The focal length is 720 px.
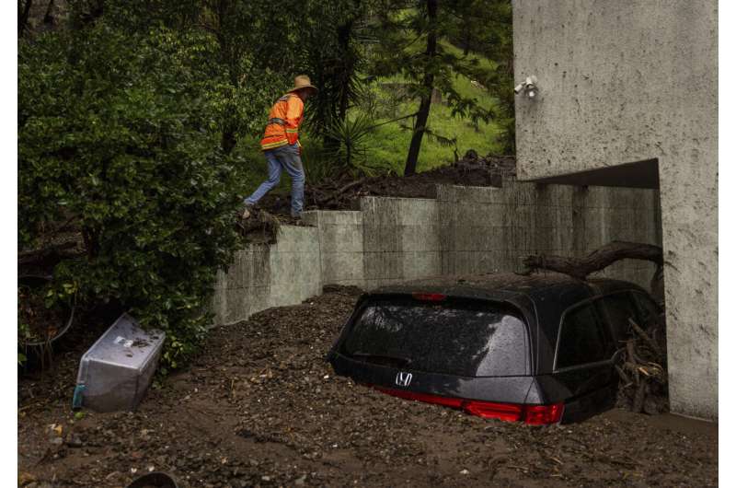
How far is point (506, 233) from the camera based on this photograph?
10.9m

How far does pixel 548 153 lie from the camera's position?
23.1 ft

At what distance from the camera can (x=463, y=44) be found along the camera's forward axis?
13.7 metres

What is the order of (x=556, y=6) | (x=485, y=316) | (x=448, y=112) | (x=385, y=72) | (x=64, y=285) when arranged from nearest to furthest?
(x=485, y=316)
(x=64, y=285)
(x=556, y=6)
(x=385, y=72)
(x=448, y=112)

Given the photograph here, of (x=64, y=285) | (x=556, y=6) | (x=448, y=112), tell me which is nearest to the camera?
(x=64, y=285)

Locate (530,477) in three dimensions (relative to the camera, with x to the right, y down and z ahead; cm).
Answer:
(93, 133, 409)

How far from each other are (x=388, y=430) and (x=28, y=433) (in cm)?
250

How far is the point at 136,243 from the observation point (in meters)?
5.65

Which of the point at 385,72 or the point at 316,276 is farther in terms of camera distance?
the point at 385,72

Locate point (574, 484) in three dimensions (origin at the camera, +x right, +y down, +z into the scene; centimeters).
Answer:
(116, 135, 402)

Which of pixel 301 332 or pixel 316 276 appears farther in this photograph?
pixel 316 276

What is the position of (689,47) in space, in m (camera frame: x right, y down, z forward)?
(2.54, -1.55, 5.64)

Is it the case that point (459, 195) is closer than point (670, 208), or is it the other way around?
point (670, 208)

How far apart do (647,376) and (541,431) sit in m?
1.71

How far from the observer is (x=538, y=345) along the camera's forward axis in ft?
14.5

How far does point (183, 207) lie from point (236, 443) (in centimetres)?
220

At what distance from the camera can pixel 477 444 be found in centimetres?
425

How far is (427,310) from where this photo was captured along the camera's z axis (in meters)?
4.82

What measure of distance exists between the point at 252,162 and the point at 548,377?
11.0 m

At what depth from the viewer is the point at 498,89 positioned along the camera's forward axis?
12031 millimetres

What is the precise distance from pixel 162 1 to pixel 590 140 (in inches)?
270

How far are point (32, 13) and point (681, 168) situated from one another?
13.1m

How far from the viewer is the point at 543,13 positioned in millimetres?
7082
